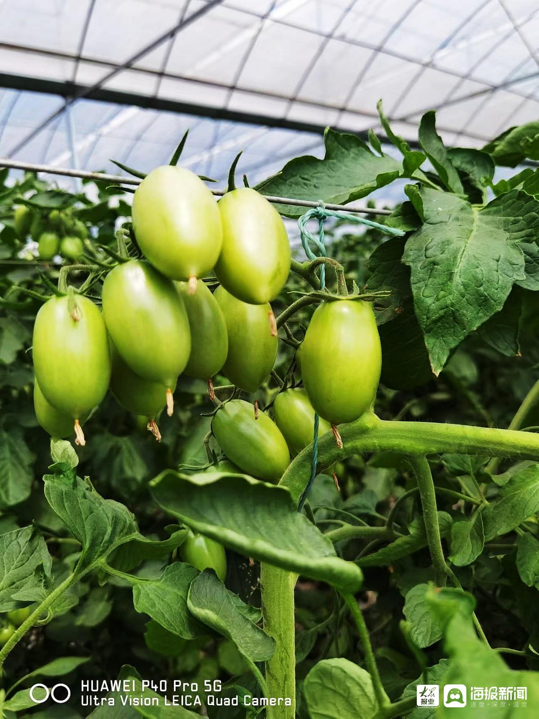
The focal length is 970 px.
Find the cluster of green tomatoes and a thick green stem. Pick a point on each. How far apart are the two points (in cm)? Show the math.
Cluster of green tomatoes: pixel (203, 329), depth: about 43.5 cm
Thick green stem: pixel (430, 516), depth: about 50.7 cm
Gap in the image plane: about 14.9 cm
Depth gap = 50.7 - 43.5 = 7.2 cm
Distance = sqrt(gap in the image plane^2 + depth gap^2) = sqrt(14.9^2 + 7.2^2) = 16.5 cm
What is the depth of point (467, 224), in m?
0.517
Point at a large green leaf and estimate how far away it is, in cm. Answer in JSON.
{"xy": [254, 523], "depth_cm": 38.3}
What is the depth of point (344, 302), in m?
0.437
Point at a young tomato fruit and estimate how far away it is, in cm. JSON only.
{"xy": [147, 323], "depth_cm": 40.0}
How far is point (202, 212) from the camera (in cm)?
40.2
